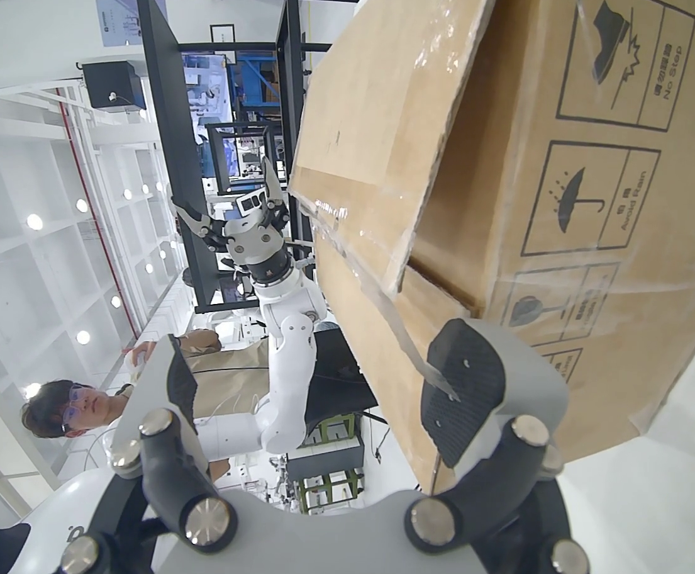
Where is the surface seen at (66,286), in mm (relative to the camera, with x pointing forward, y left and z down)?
(3882, 3833, 6)

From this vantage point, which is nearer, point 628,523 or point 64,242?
point 628,523

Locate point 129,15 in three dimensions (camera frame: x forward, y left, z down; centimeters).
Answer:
(256.6, 198.9, -249.2)

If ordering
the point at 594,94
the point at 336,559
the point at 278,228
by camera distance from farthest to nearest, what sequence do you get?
1. the point at 278,228
2. the point at 594,94
3. the point at 336,559

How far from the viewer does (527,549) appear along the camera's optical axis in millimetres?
61

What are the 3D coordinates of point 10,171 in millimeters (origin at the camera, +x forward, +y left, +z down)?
(3205, 3964, -1373)

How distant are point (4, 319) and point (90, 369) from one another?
53.36 inches

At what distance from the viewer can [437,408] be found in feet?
0.340

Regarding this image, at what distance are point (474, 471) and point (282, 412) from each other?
556 mm

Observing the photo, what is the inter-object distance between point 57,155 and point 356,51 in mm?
5690

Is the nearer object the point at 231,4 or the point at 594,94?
the point at 594,94

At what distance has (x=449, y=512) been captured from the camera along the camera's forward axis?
0.179 ft

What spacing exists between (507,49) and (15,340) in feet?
16.102

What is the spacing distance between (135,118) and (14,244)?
2.256 meters

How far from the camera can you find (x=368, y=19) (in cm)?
15.4

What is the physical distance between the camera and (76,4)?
2.404m

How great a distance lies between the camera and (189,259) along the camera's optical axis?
2.625 ft

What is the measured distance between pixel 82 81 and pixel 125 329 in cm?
353.3

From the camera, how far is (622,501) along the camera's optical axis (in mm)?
211

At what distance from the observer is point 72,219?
3995mm

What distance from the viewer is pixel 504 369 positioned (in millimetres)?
81

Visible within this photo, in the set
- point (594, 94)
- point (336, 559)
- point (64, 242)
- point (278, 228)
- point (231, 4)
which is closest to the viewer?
point (336, 559)
